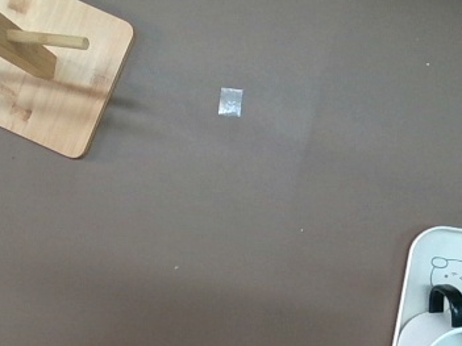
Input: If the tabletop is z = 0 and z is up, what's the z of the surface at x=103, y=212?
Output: around 0.0 cm
